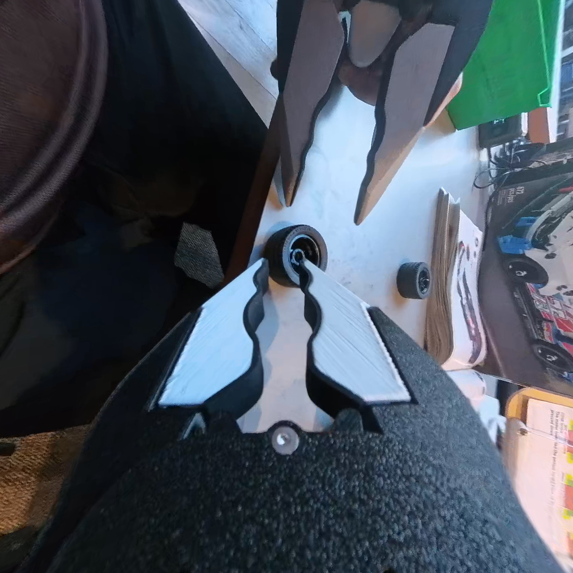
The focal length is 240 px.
What's nearer the camera in this picture, point column 57, row 173 or point column 127, row 213? Tell me briefly. Point column 57, row 173.
Depth of point column 215, row 395 from the viewer? Tell me briefly. The camera is 64 millimeters from point column 215, row 395.
I need to know: is point column 469, row 364 over 800 millimeters from the camera? no
What depth would a depth sensor at the camera report for point column 186, row 151? Tell me briefly. Estimated at 251 millimeters.
Can you tell me which is farther away, point column 394, row 59 or point column 468, row 222? Tell me briefly. Point column 468, row 222 is farther.
Now find how far point column 394, row 59 is from point column 57, row 173. Tell me briefly. That's roughly 194 millimeters.
